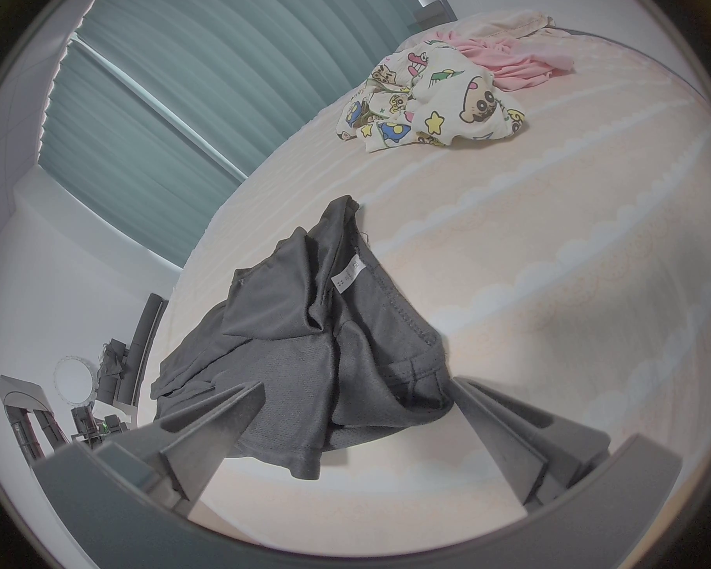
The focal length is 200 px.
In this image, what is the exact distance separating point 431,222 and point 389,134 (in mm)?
162

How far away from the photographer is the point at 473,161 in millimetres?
149

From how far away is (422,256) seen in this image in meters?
0.139

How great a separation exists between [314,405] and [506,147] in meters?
0.253

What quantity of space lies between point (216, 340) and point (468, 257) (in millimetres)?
288

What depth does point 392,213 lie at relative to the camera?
176mm

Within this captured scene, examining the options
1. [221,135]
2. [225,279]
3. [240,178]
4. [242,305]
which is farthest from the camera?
[240,178]

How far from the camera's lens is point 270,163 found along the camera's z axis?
80.7 centimetres

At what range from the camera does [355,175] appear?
250 millimetres

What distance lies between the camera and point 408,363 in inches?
3.95

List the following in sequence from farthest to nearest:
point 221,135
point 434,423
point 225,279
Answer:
point 221,135, point 225,279, point 434,423

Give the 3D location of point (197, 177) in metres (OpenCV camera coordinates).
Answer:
(-1.348, -0.919, 1.316)

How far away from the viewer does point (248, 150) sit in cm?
126.5

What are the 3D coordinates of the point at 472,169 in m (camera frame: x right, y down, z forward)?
(0.101, -0.099, 0.146)

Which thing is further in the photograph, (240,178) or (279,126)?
(240,178)

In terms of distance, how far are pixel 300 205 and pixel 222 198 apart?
5.855ft

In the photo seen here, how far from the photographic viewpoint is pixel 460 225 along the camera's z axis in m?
0.131

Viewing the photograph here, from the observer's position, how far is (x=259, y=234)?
36.1 cm

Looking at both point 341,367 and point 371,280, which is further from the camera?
point 371,280

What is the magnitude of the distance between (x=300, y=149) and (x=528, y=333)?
0.739 meters

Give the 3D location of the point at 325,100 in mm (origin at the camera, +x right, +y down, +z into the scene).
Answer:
(-205, -1274, 1088)

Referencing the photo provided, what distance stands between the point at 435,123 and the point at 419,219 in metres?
0.101

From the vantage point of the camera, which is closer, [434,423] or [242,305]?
[434,423]
